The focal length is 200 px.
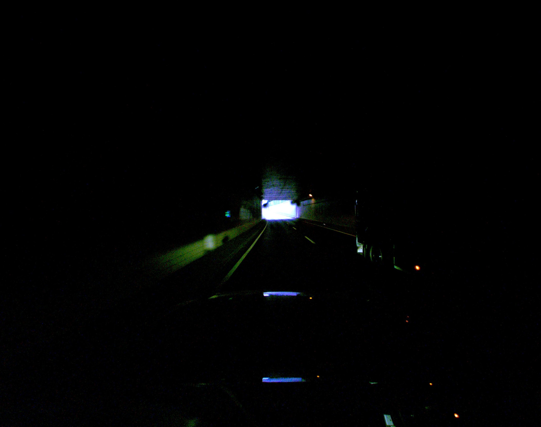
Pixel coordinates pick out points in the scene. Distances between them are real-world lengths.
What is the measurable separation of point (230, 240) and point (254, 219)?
473 inches

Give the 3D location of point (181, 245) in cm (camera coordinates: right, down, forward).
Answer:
(-243, 86, 528)

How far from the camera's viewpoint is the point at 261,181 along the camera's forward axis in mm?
19879

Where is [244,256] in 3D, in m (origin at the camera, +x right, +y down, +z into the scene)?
(-1.08, 1.58, 7.26)

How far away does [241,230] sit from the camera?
14.2 meters

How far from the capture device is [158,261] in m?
4.15

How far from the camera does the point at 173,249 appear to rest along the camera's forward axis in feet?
15.8

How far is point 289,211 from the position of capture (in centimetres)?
6832

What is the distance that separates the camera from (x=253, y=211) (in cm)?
2199

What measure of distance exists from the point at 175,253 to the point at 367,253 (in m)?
4.78

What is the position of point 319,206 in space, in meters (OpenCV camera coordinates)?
(6.56, -0.83, 29.35)

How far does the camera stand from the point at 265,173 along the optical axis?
15987 millimetres

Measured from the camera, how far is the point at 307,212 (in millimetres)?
38342

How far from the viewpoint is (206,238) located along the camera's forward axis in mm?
7143
